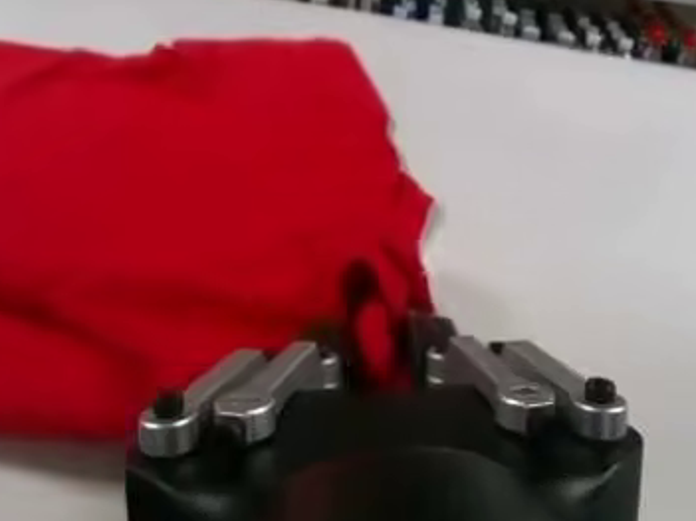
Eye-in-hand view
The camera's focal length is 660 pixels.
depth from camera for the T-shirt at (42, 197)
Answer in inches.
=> 14 in
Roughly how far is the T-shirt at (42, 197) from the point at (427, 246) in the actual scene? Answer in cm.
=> 20 cm
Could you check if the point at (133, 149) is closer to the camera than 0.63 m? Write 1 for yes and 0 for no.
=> 1
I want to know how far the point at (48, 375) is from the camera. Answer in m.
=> 0.26 m
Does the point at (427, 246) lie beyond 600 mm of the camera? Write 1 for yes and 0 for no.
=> 0
